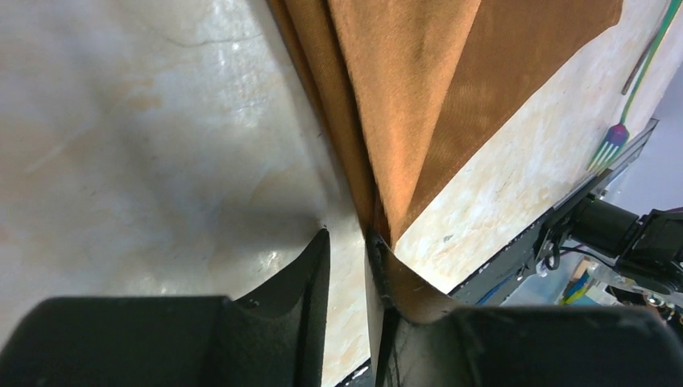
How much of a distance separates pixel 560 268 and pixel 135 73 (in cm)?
75.4

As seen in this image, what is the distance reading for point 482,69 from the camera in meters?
0.168

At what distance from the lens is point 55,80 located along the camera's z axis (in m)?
0.071

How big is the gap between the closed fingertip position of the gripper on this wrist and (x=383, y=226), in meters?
0.017

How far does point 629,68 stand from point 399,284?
402 mm

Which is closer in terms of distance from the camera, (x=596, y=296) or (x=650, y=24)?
(x=650, y=24)

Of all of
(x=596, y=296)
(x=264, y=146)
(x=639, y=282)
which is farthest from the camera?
(x=596, y=296)

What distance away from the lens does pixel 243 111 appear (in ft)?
0.331

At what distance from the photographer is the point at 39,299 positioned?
0.088 metres

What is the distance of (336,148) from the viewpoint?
0.128m

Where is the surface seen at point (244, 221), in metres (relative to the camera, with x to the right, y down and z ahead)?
(-0.035, 0.010, 0.120)

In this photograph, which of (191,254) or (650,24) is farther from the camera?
(650,24)

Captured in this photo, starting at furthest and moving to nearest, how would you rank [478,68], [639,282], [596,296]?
[596,296]
[639,282]
[478,68]

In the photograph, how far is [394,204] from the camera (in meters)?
0.146

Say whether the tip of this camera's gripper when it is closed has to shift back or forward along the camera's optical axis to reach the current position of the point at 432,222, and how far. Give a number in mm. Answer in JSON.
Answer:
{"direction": "forward", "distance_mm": 67}

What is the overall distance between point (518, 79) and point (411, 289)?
6.34 inches

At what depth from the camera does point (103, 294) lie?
0.099 meters

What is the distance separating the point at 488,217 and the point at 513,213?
0.179 feet

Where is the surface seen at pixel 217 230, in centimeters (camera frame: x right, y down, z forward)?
(-4.3, 1.2, 11.4)

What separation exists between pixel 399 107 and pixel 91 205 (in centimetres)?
9.9

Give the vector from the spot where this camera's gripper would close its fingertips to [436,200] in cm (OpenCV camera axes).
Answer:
(5.3, -1.5, 5.7)

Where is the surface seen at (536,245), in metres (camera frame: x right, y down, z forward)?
(0.230, 0.063, 0.421)

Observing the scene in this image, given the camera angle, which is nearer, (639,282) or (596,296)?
(639,282)

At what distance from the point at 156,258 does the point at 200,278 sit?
1.9cm

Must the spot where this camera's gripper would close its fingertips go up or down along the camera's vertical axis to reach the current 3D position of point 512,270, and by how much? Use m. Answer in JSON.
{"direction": "down", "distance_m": 0.069}

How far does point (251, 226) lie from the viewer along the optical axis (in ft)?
0.403

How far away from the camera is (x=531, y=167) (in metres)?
0.291
